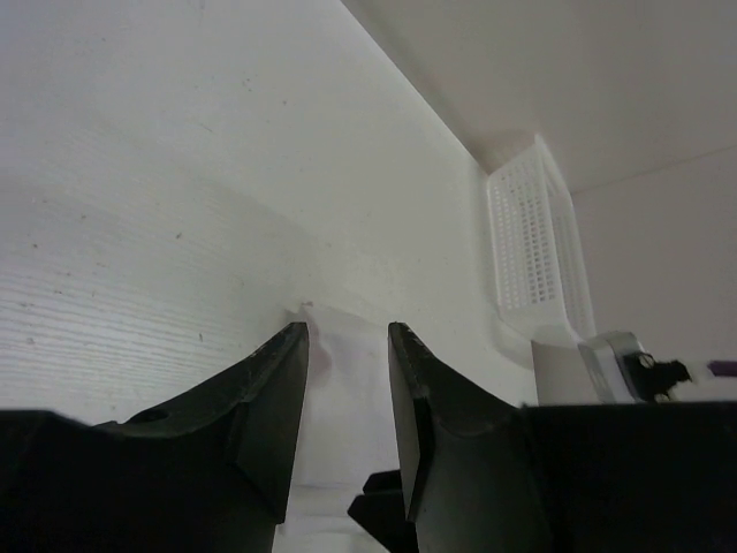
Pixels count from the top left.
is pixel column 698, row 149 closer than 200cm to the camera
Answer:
yep
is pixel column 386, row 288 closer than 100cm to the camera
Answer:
yep
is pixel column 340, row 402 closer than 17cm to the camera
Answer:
nope
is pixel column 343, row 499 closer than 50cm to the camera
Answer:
yep
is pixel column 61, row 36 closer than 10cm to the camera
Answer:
nope
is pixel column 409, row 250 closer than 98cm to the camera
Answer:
yep
